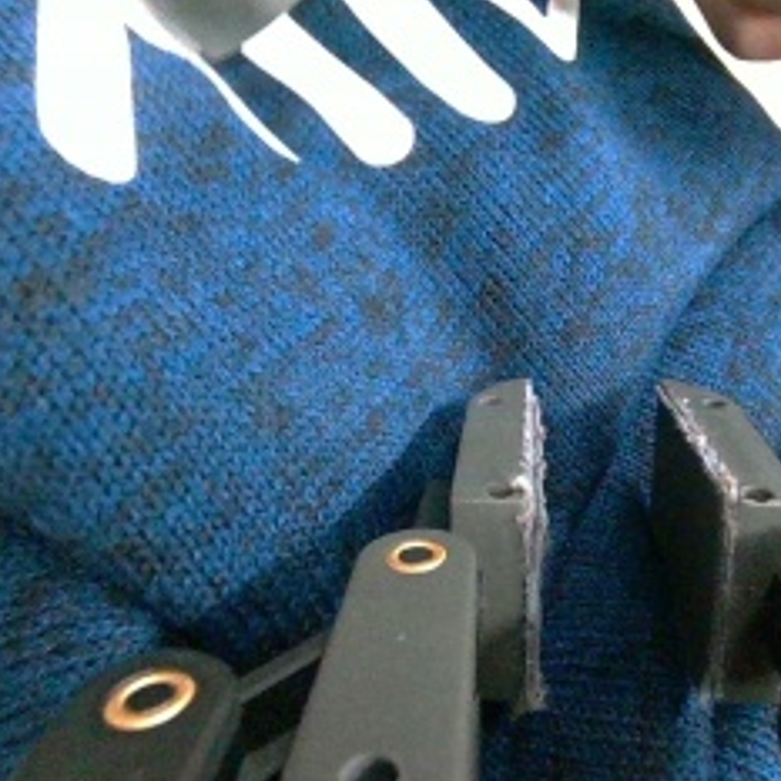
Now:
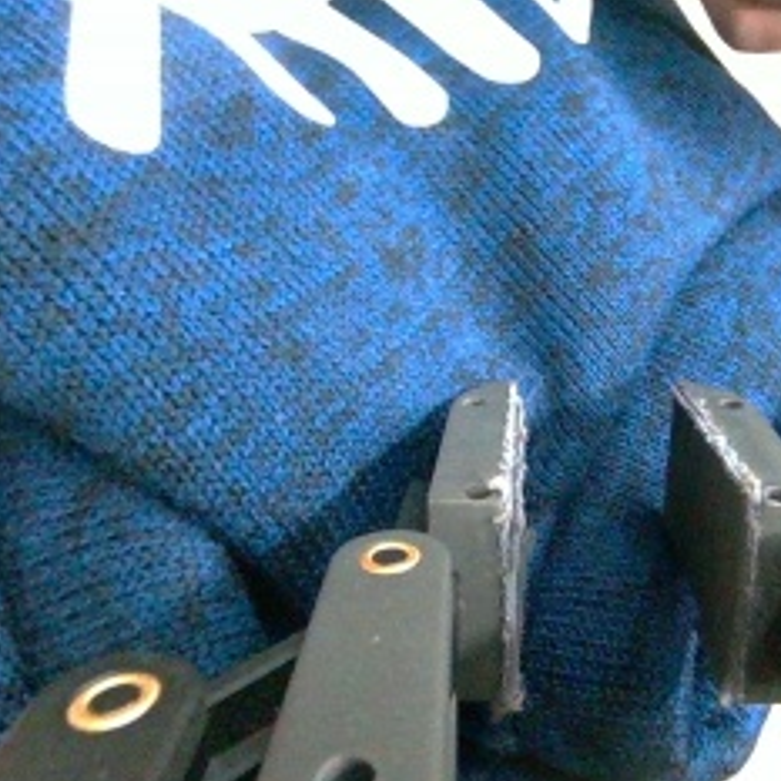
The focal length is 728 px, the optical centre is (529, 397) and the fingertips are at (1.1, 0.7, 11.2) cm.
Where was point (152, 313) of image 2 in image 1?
[135, 380]
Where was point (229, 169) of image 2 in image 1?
[207, 207]
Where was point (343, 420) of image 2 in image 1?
[330, 491]
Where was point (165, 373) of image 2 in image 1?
[147, 451]
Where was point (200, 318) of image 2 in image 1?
[184, 384]
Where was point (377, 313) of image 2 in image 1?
[358, 368]
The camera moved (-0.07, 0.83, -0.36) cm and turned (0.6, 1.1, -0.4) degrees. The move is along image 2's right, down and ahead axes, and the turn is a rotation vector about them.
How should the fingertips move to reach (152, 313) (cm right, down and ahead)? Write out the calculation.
Match in image 1: (135, 380)
Lens distortion: small
Without the rotation = (135, 380) rotated by (-0.6, -1.1, 0.4) degrees = (117, 385)
Shift in y = 385 - 313 = 72 px
Pixels from centre = 385 - 397 = -12 px
Depth = (focal length * move down - pixels from centre * move ahead) / shift = (728 * 0.83 - (-12) * (-0.36)) / 72 = (604.24 - 4.32) / 72 = 599.92 / 72 = 8.3 cm
Right of the camera = (x - centre x) * depth / focal length = (152 - 529) * 8.3 / 728 = -4.3 cm
Down from the camera = (y - centre y) * depth / focal length = (313 - 397) * 8.3 / 728 = -1.0 cm
Offset = (right, down, depth) - fingertips = (-4.3, -1.0, 8.3) - (1.1, 0.7, 11.2) = (-5.4, -1.7, -2.9) cm
If I closed now, would that point be between the fingertips? no
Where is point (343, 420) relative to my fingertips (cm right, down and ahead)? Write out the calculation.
Match in image 1: (330, 491)
Lens distortion: small
Without the rotation = (330, 491) rotated by (-0.6, -1.1, 0.4) degrees = (314, 498)
Shift in y = 498 - 420 = 78 px
Pixels from centre = 498 - 397 = 101 px
Depth = (focal length * move down - pixels from centre * move ahead) / shift = (728 * 0.83 - 101 * (-0.36)) / 78 = (604.24 - (-36.36)) / 78 = 640.6 / 78 = 8.2 cm
Right of the camera = (x - centre x) * depth / focal length = (343 - 529) * 8.2 / 728 = -2.1 cm
Down from the camera = (y - centre y) * depth / focal length = (420 - 397) * 8.2 / 728 = 0.3 cm
Offset = (right, down, depth) - fingertips = (-2.1, 0.3, 8.2) - (1.1, 0.7, 11.2) = (-3.2, -0.4, -3.0) cm
If I closed now, would that point be between the fingertips? maybe
